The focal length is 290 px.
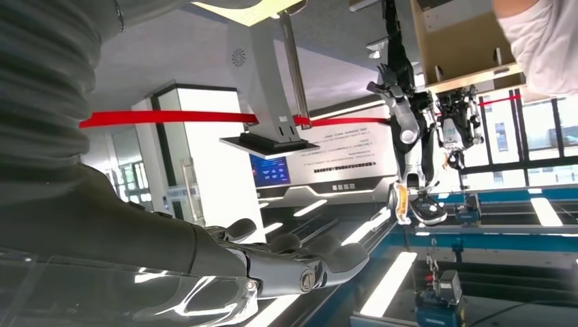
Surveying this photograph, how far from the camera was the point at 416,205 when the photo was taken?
6.765 feet
